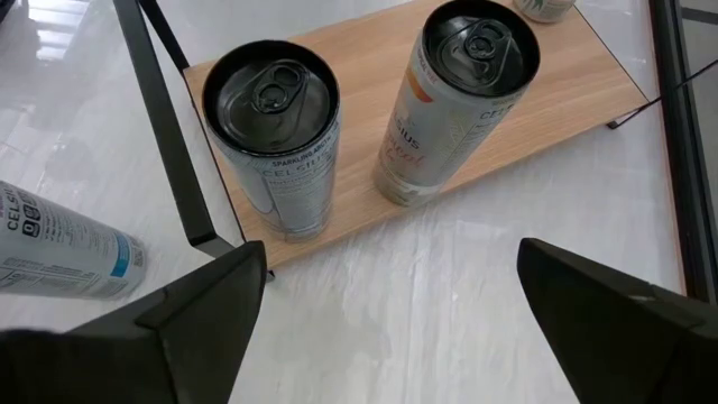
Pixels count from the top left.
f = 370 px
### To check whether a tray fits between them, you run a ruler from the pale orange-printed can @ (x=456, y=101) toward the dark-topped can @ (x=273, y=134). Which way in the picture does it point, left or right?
left

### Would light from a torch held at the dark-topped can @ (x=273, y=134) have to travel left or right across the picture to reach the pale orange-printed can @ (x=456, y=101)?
right

